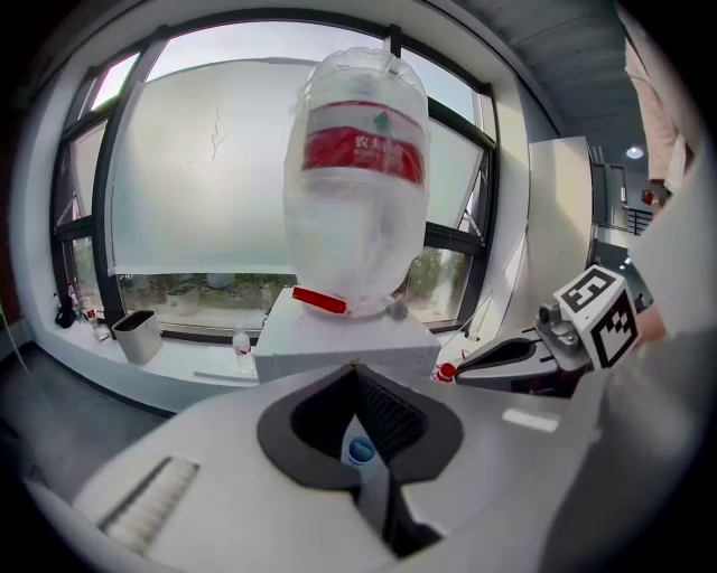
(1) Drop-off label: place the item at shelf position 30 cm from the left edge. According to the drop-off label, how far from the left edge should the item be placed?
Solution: 30 cm
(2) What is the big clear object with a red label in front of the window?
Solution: It is a large plastic water bottle.
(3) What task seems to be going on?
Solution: Gripping a small bottle
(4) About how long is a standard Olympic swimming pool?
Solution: A standard Olympic swimming pool is 50 metres long.
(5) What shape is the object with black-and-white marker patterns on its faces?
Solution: It is a cube.
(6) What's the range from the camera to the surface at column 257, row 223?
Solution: approximately 73.4cm
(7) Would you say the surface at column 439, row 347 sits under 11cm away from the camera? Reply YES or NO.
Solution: NO
